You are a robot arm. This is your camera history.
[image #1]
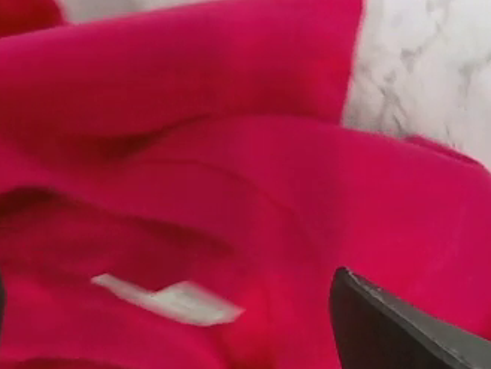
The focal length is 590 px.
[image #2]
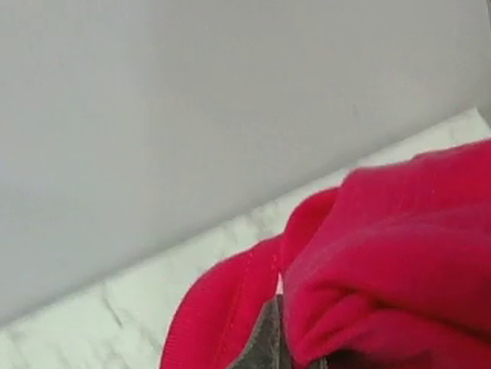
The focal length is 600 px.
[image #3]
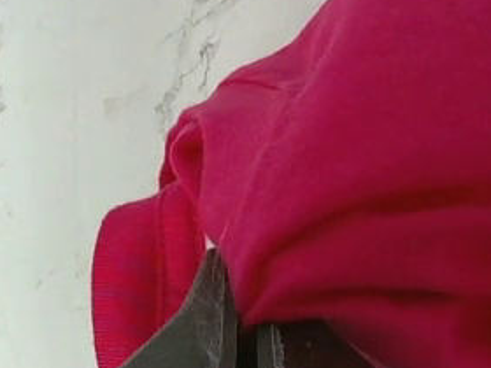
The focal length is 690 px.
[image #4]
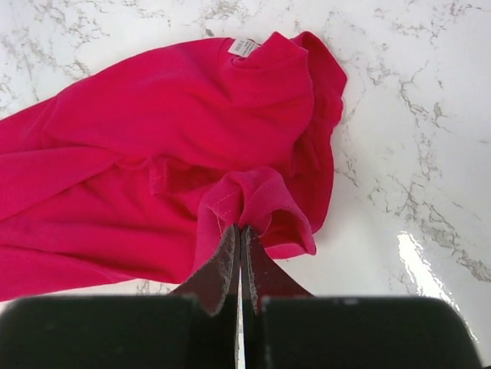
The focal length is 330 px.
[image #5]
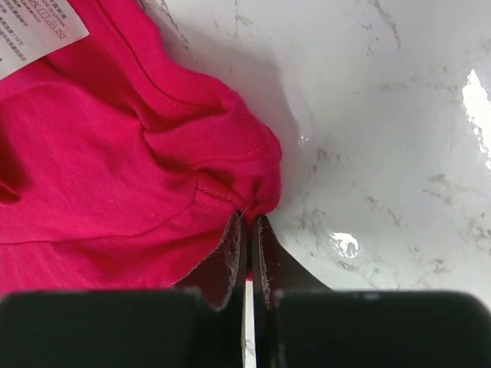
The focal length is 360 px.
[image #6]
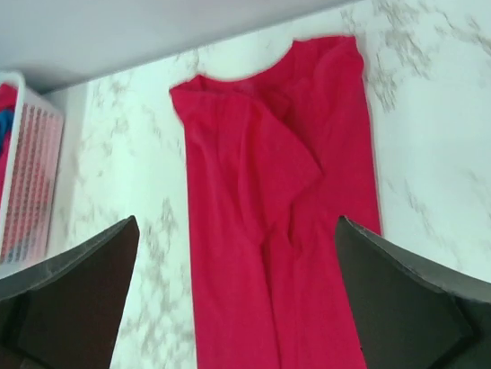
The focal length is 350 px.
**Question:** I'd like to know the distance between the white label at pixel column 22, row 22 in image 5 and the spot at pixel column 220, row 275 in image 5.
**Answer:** 11.5 cm

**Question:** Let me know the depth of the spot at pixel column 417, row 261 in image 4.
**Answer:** 24.1 cm

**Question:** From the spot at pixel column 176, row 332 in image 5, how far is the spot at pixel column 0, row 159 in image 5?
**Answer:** 20.6 cm

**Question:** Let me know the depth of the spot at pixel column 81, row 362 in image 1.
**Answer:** 19.2 cm

